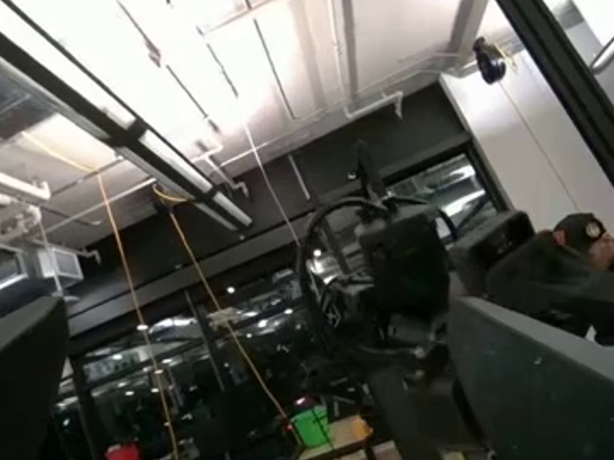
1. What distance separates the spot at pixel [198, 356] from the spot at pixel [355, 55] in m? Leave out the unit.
2.96
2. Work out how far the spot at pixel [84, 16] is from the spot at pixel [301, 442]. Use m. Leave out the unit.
2.42
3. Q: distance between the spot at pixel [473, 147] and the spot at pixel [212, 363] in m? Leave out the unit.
3.12
